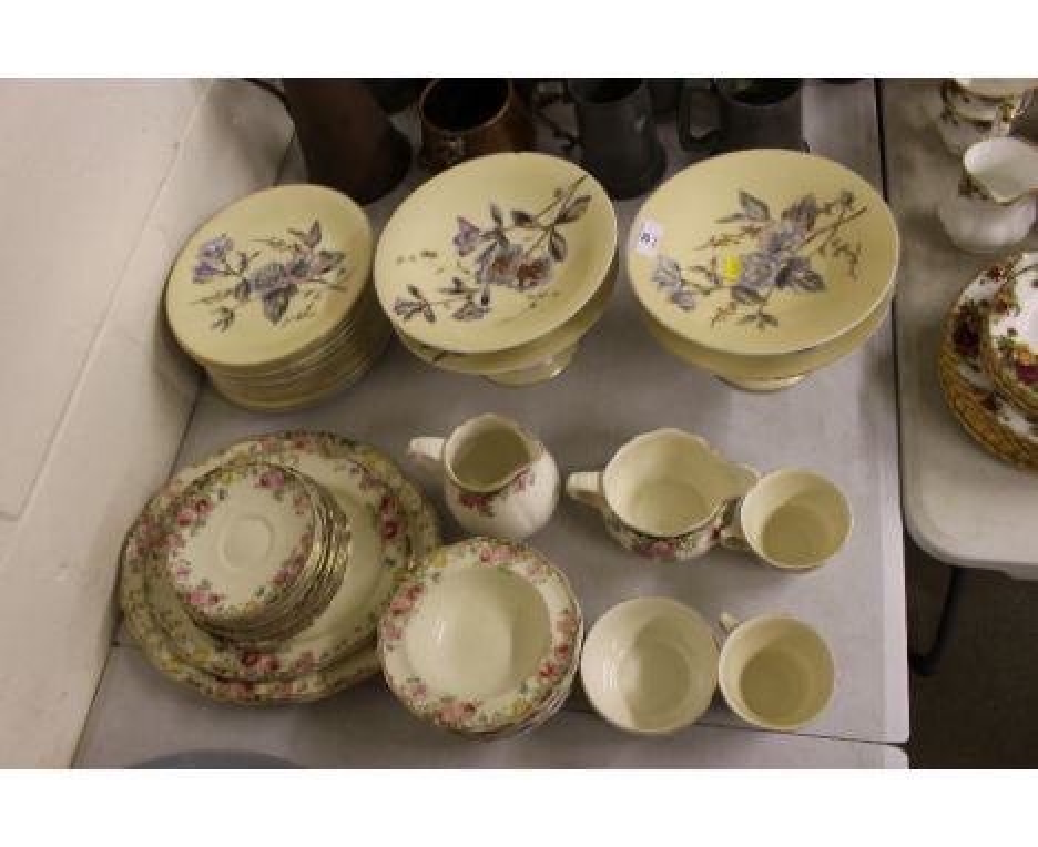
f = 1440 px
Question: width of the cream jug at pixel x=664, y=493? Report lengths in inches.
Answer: Roughly 6 in.

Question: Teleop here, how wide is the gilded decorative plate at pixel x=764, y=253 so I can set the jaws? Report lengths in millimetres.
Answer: Best guess: 233 mm.

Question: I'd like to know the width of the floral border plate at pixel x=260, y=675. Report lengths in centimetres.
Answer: It's about 26 cm across.

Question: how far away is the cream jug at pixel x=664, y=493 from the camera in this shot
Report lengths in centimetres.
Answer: That's 121 cm.

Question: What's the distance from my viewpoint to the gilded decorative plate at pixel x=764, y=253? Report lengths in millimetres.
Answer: About 1264 mm from the camera.

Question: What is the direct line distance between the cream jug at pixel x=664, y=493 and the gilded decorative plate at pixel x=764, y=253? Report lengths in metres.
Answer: It comes to 0.23 m.

